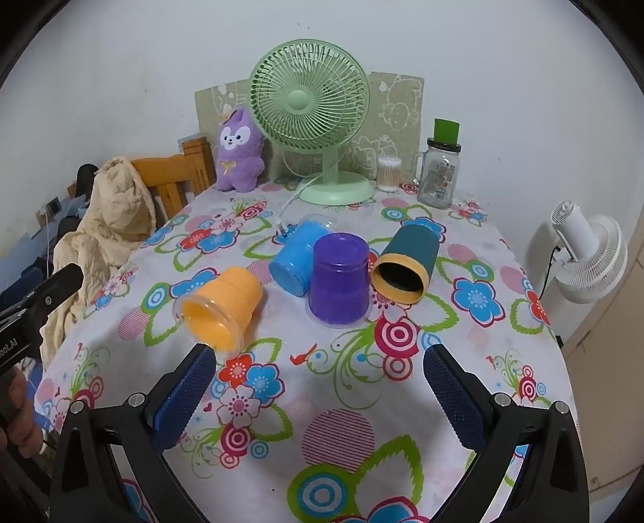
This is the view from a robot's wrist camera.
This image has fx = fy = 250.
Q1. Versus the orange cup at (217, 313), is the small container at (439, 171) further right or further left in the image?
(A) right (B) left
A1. A

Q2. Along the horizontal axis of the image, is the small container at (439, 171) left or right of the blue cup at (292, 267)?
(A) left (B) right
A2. B

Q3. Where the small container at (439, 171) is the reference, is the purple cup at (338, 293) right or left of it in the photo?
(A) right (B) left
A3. B

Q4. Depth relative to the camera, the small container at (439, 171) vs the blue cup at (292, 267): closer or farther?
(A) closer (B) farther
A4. B

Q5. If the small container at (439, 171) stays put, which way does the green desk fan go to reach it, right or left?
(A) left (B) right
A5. B

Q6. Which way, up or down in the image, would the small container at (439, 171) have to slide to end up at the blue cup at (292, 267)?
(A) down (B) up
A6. A

